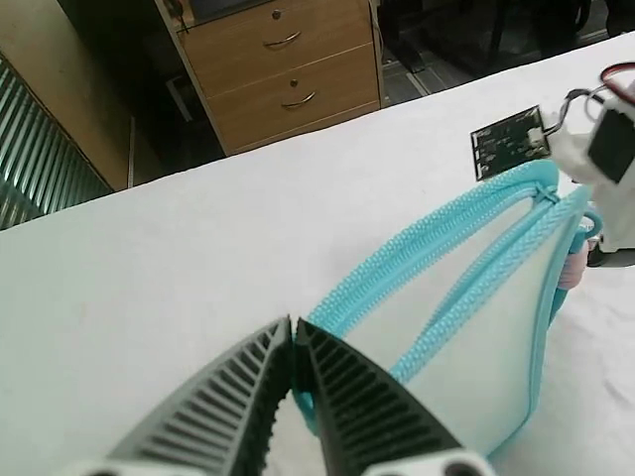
Distance of the wooden drawer cabinet at (288,68) from camera < 3 m?
1) No
2) Yes
2
Distance of pixel (591,348) from camera < 0.72 m?
1) Yes
2) No
1
Distance of pixel (198,125) from camera < 2 m?
1) Yes
2) No
2
Distance of pixel (144,187) from camera < 1 m?
1) Yes
2) No
1
Distance of pixel (43,19) from camera < 2.3 m?
1) No
2) Yes
2
Distance of pixel (96,249) from camera < 0.33 m?
1) Yes
2) No
2
How far apart are pixel (591,348) and the wooden drawer cabinet at (288,68) in real space, point to point?
1) 0.873 m
2) 3.869 m
3) 2.356 m
4) 1.434 m
4
